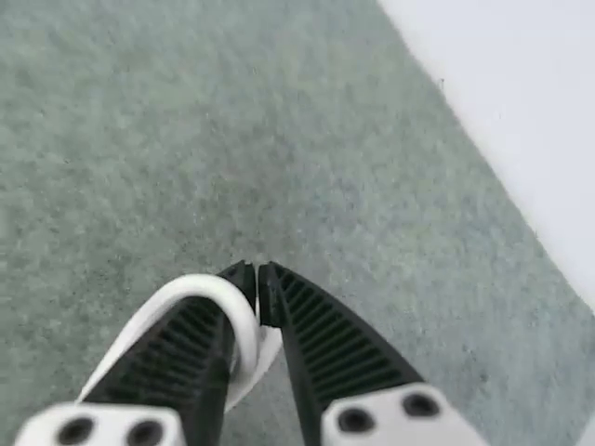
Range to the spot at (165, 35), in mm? 206 millimetres
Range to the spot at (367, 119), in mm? 246 millimetres
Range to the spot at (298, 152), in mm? 222 millimetres
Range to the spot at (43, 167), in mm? 170 millimetres
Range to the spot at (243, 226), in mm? 197 millimetres
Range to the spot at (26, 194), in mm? 165 millimetres
